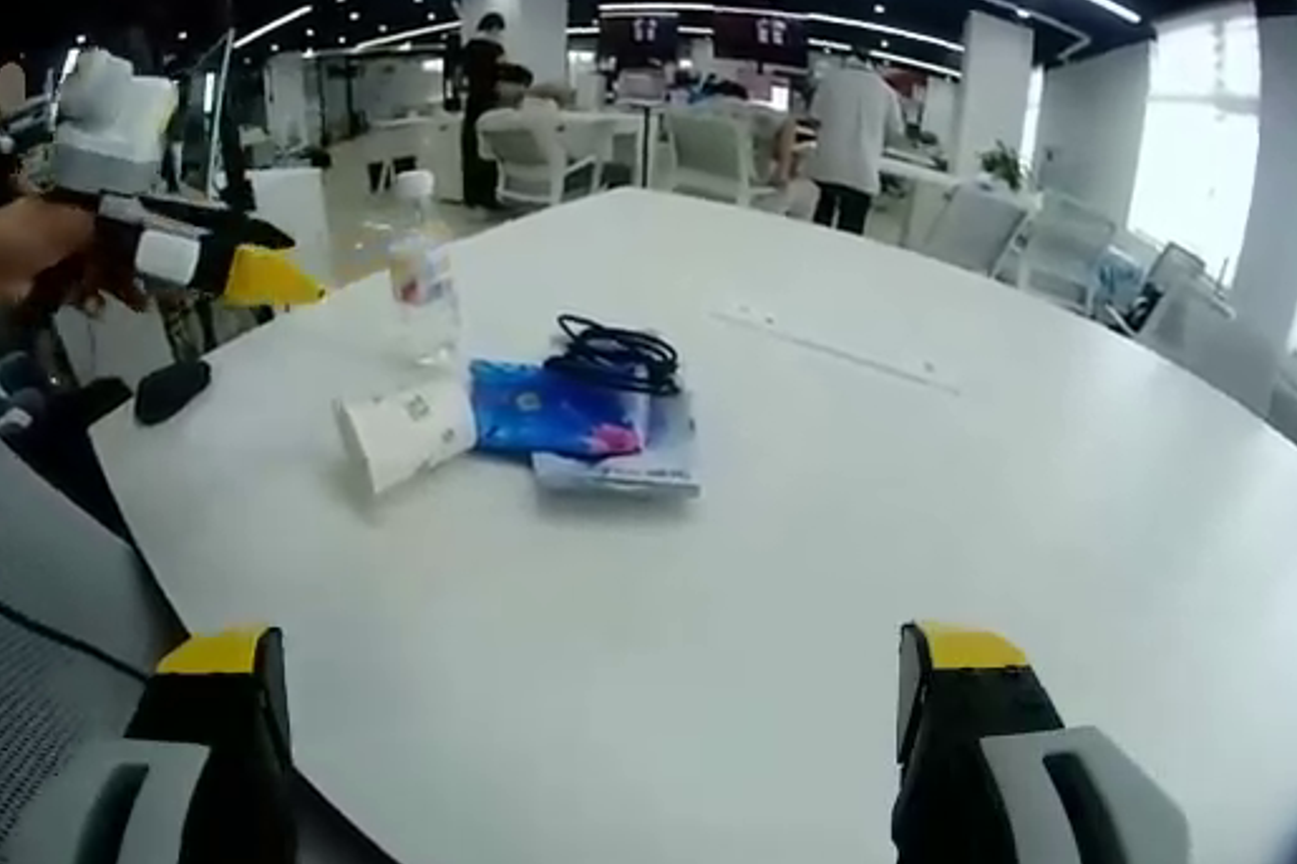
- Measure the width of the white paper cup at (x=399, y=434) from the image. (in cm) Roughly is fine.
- About 5cm.
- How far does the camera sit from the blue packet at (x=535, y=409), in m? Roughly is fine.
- I'd estimate 0.39m.
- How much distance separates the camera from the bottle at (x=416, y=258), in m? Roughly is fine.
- Approximately 0.43m.
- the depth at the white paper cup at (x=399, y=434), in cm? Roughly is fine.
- The camera is 32cm from the white paper cup at (x=399, y=434).
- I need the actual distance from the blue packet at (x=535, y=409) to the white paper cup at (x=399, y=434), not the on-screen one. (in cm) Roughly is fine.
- Straight line: 11cm.
